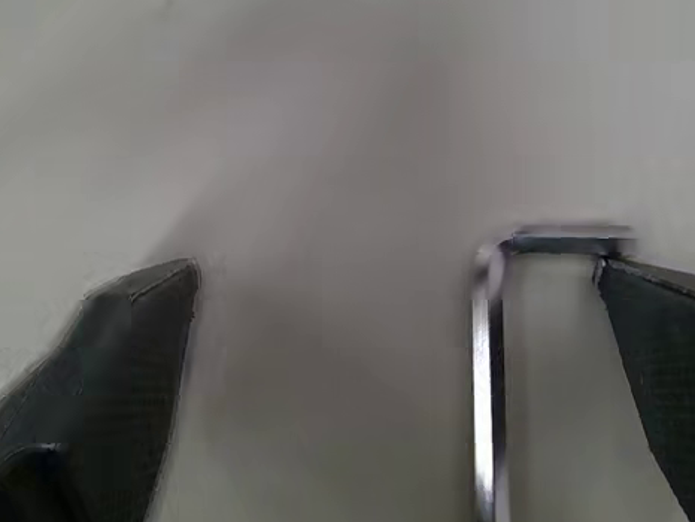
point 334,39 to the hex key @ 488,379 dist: 6.6 centimeters
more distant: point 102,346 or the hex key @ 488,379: The hex key @ 488,379
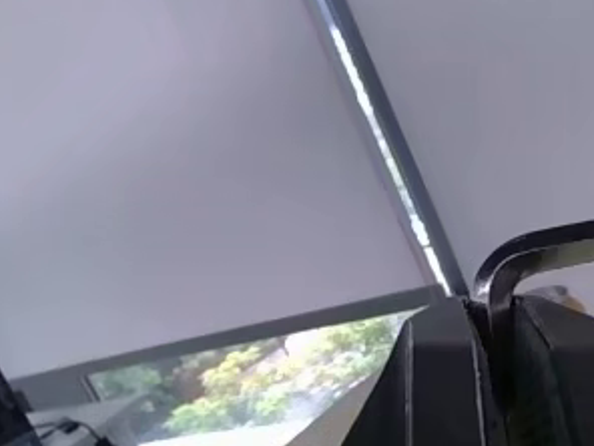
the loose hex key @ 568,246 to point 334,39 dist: 82.5 centimeters
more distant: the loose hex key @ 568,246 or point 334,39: Point 334,39
